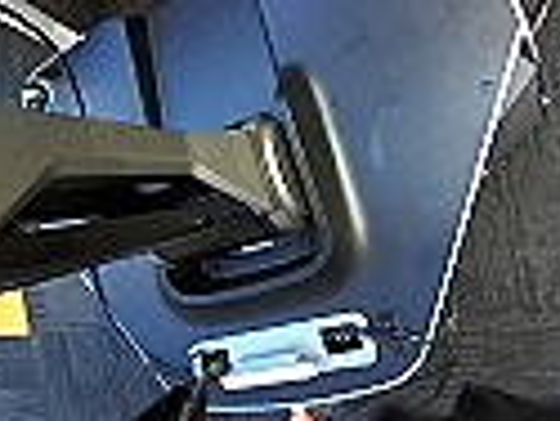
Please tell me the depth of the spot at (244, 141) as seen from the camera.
about 35.6 cm
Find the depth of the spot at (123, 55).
about 54.0 cm
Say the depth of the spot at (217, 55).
about 52.3 cm
